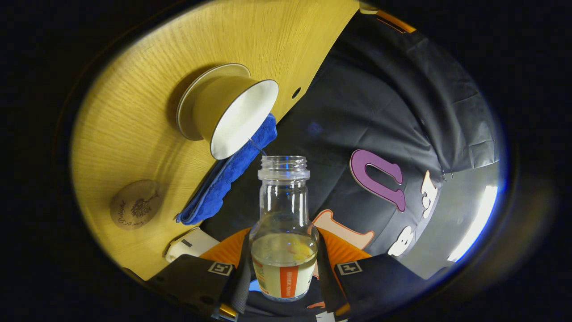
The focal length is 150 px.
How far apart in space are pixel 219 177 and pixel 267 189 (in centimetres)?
24.5

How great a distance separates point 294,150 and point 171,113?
0.509 m

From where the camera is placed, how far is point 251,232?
0.105 metres

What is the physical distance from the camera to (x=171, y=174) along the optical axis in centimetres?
17.6

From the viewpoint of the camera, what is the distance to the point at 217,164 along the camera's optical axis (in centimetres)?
29.8

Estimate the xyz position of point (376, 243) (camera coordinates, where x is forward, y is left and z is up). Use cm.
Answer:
(49.1, -43.0, -43.1)

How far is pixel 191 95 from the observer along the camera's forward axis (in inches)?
3.83

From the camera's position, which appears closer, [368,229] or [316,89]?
[368,229]

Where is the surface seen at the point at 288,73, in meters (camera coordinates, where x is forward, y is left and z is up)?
(0.299, -0.003, 0.269)

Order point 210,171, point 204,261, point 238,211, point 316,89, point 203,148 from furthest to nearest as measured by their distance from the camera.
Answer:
point 316,89 > point 238,211 > point 210,171 > point 203,148 > point 204,261

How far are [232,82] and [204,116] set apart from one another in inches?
1.76

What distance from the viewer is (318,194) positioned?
52.4 cm

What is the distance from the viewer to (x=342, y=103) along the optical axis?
0.571m

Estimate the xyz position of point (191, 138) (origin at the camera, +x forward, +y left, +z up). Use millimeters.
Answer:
(136, 111, 34)

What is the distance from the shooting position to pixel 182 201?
0.848ft

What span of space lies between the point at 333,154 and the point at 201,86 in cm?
55.5

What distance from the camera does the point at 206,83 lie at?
10.3 cm

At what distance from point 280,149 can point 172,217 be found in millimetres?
483

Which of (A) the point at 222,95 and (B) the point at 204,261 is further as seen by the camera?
(A) the point at 222,95

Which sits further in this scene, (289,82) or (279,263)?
(289,82)

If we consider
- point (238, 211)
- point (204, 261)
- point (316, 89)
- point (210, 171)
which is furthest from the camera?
point (316, 89)

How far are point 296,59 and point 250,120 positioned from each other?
0.882ft

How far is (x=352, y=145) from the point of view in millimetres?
576
